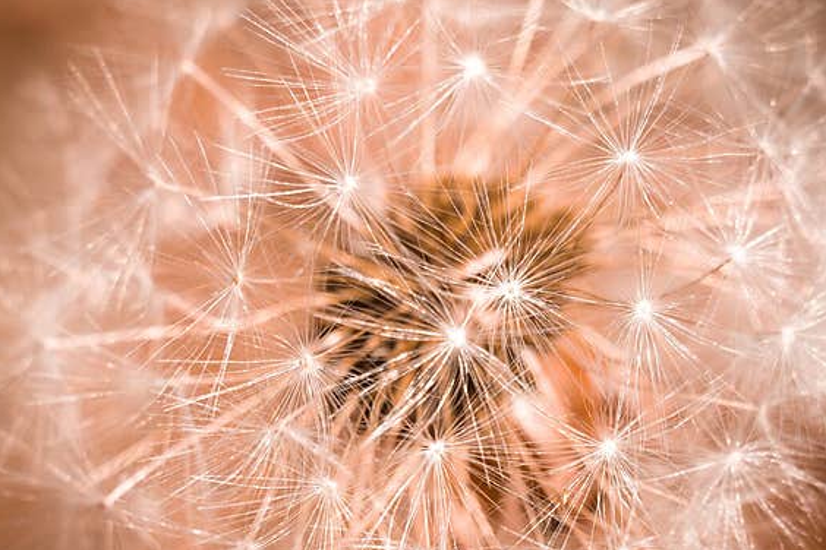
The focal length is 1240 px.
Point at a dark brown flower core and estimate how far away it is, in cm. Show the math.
Location: (448, 306)
Opposite edges: (340, 411), (545, 206)
Apparent size = √((545 - 340)² + (411 - 206)²) = 290 px
Actual size ≈ 1.3 cm
Depth = focal length × actual size / apparent size = 1240 × 1.3 / 290 = 5.6 cm
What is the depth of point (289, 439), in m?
0.06
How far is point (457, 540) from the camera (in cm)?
5.8
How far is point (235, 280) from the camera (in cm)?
5.7
